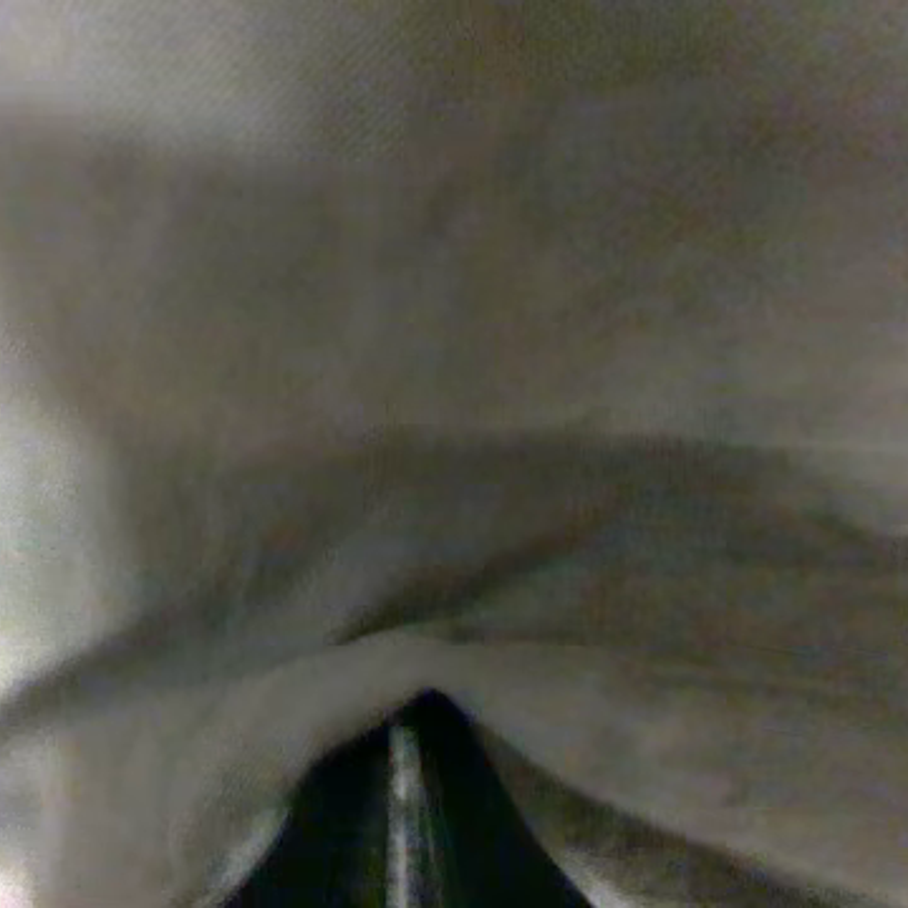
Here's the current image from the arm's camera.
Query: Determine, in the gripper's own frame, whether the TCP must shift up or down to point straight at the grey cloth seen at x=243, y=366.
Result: Up.
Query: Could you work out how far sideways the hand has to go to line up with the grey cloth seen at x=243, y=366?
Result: Left 22mm.
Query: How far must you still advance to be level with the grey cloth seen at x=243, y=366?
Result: Around 41mm.
